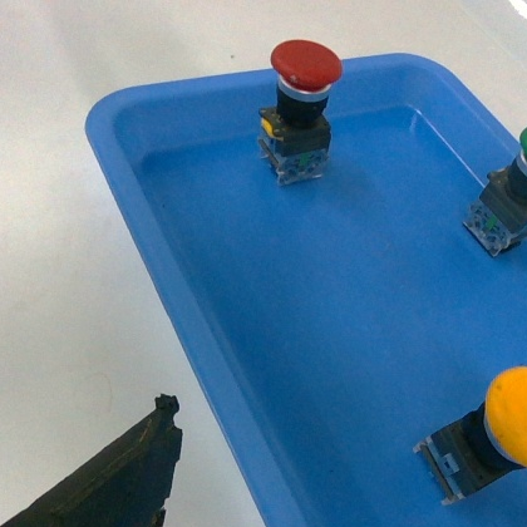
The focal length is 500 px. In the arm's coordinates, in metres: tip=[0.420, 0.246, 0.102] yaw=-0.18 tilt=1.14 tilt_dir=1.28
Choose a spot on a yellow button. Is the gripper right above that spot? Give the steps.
Yellow button: pixel (520, 427)
Spot straight below the gripper: (301, 522)
Offset right in the image ≈ 0.066 m
Offset up in the image ≈ 0.026 m
Image right, in the arm's axes = (cos(yaw), sin(yaw)) = (cos(-0.18), sin(-0.18)) = (0.984, -0.179)
Image up, in the arm's axes = (-sin(yaw), cos(yaw)) = (0.179, 0.984)
Move = offset right × image right + offset up × image up = 0.066 × (0.984, -0.179) + 0.026 × (0.179, 0.984) = (0.070, 0.014) m
Target = tip + move = (0.420, 0.246) + (0.070, 0.014) = (0.490, 0.260) m
Distance to move = √(0.070² + 0.014²) = 0.071 m
Lined up (within 0.02 m)? 0.071 ≥ 0.02, so no
